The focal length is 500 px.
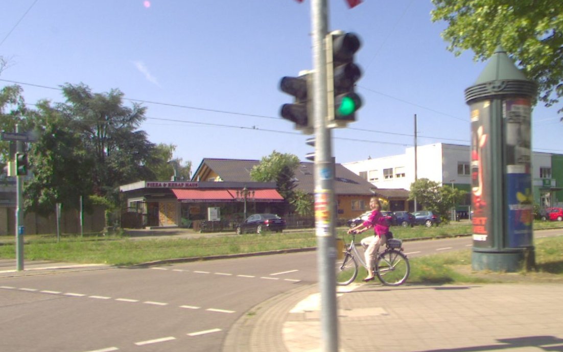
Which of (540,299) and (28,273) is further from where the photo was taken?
(28,273)

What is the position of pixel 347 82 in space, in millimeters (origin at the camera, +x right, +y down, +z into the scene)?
(648, -867, 4869)

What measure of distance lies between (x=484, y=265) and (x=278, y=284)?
489cm

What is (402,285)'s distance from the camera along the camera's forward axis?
1004 centimetres

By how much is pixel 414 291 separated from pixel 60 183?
35.2 meters

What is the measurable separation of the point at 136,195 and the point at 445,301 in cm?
4351

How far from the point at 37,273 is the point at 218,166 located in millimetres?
43497

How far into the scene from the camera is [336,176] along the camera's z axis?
201 inches

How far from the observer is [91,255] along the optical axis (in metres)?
18.6

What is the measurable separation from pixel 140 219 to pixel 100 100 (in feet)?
88.5

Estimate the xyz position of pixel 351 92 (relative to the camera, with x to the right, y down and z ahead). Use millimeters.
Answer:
(677, -777, 4842)

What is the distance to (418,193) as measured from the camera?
46.9 meters

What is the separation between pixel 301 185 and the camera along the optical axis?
55745mm

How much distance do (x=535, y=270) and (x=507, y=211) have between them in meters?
1.48

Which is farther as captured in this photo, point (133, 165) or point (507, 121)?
point (133, 165)

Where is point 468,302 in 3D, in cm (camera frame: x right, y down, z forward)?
(321, 208, 821)

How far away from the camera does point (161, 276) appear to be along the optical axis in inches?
490

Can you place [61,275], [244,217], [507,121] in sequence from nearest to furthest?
[507,121] < [61,275] < [244,217]

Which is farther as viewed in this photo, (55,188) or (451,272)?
(55,188)

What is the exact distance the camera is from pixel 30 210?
37.7m

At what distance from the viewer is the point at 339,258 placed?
5036mm

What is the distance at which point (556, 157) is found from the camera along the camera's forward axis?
73.0 metres

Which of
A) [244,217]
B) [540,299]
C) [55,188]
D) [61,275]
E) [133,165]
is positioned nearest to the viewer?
[540,299]
